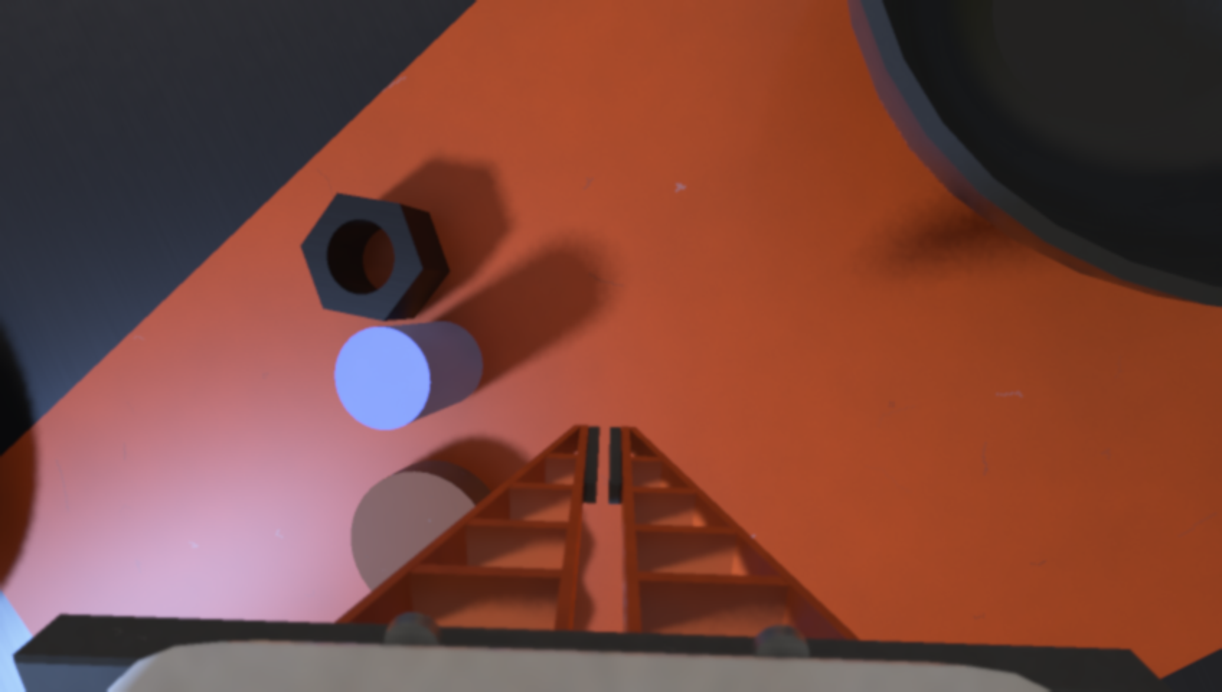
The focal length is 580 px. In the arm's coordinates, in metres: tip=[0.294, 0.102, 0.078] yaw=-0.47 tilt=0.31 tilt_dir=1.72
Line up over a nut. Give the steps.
Nut: at (346, 251)
Going straight down, the gripper lands at: (639, 392)
Offset right in the image ≈ -0.086 m
Offset up in the image ≈ 0.037 m
Image right, in the arm's axes = (cos(yaw), sin(yaw)) = (cos(-0.47), sin(-0.47)) = (0.892, -0.453)
Image up, in the arm's axes = (-sin(yaw), cos(yaw)) = (0.453, 0.892)
Move = offset right × image right + offset up × image up = -0.086 × (0.892, -0.453) + 0.037 × (0.453, 0.892) = (-0.060, 0.072) m
Goal = tip + move = (0.294, 0.102) + (-0.060, 0.072) = (0.234, 0.174) m
Length of the move = √((-0.060)² + 0.072²) = 0.094 m
Lined up before moving (within 0.02 m)? 0.094 ≥ 0.02, so no
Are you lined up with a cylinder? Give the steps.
Cylinder: at (407, 372)
Going straight down, the gripper lands at: (639, 392)
Offset right in the image ≈ -0.054 m
Offset up in the image ≈ 0.006 m
Image right, in the arm's axes = (cos(yaw), sin(yaw)) = (cos(-0.47), sin(-0.47)) = (0.892, -0.453)
Image up, in the arm's axes = (-sin(yaw), cos(yaw)) = (0.453, 0.892)
Move = offset right × image right + offset up × image up = -0.054 × (0.892, -0.453) + 0.006 × (0.453, 0.892) = (-0.045, 0.030) m
Goal = tip + move = (0.294, 0.102) + (-0.045, 0.030) = (0.249, 0.132) m
Length of the move = √((-0.045)² + 0.030²) = 0.054 m
Lined up (within 0.02 m)? 0.054 ≥ 0.02, so no
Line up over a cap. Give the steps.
Cap: at (409, 515)
Going straight down, the gripper lands at: (639, 392)
Offset right in the image ≈ -0.064 m
Offset up in the image ≈ -0.038 m
Image right, in the arm's axes = (cos(yaw), sin(yaw)) = (cos(-0.47), sin(-0.47)) = (0.892, -0.453)
Image up, in the arm's axes = (-sin(yaw), cos(yaw)) = (0.453, 0.892)
Move = offset right × image right + offset up × image up = -0.064 × (0.892, -0.453) + (-0.038) × (0.453, 0.892) = (-0.074, -0.005) m
Goal = tip + move = (0.294, 0.102) + (-0.074, -0.005) = (0.220, 0.097) m
Length of the move = √((-0.074)² + (-0.005)²) = 0.074 m
Lined up before moving (within 0.02 m)? 0.074 ≥ 0.02, so no
